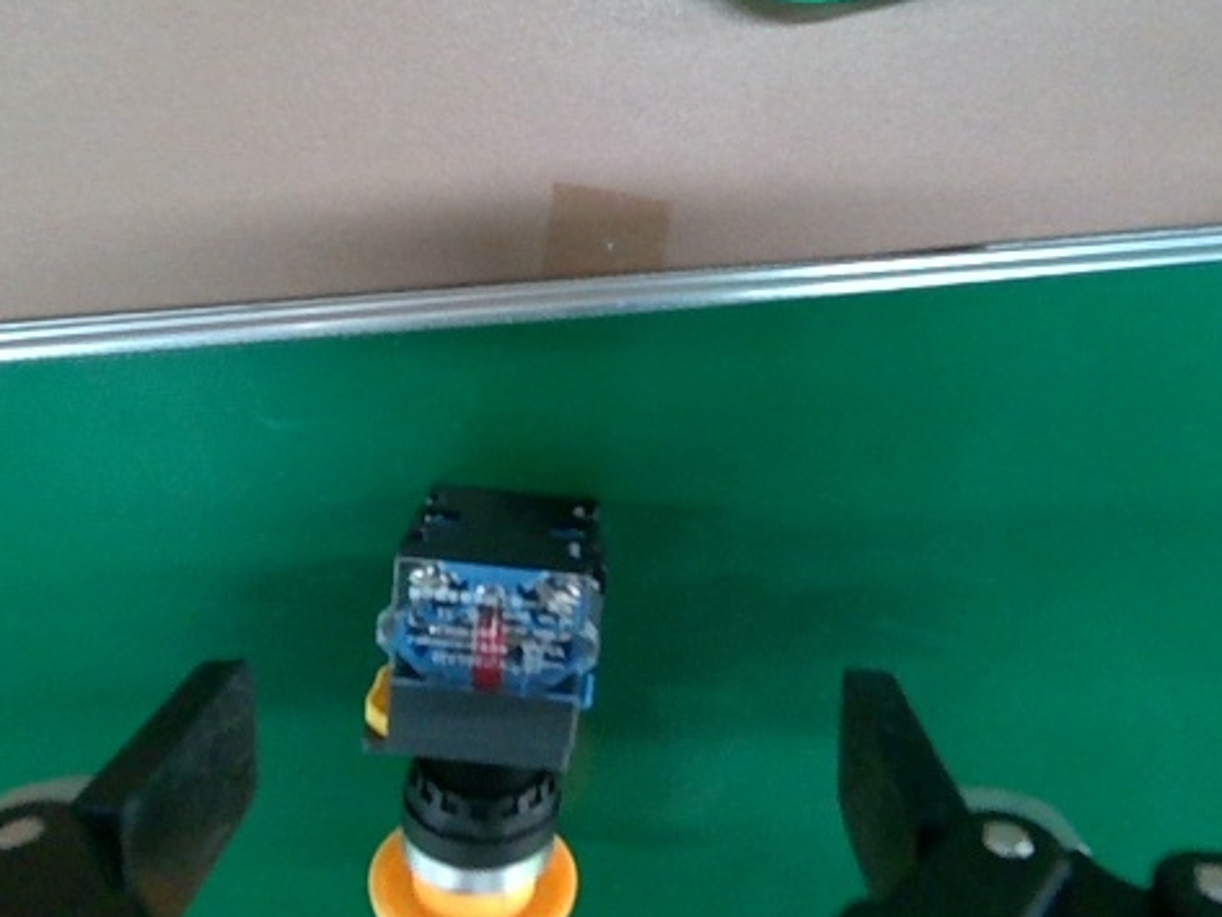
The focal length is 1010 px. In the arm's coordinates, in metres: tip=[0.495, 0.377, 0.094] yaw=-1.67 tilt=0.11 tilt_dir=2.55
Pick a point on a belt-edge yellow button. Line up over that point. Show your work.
Belt-edge yellow button: pixel (490, 698)
Where the gripper would land: (556, 693)
Offset right in the picture: about -0.010 m
Offset up in the picture: about 0.002 m
Picture right, in the arm's axes = (cos(yaw), sin(yaw)) = (cos(-1.67), sin(-1.67)) = (-0.099, -0.995)
Picture up, in the arm's axes = (-sin(yaw), cos(yaw)) = (0.995, -0.099)
Move = offset right * picture right + offset up * picture up = -0.010 * (-0.099, -0.995) + 0.002 * (0.995, -0.099) = (0.003, 0.010) m
Target = tip + move = (0.495, 0.377) + (0.003, 0.010) = (0.498, 0.387) m
Distance to move = sqrt(0.003^2 + 0.010^2) = 0.010 m
Lined up already (within 0.02 m)? 0.010 < 0.02, so yes
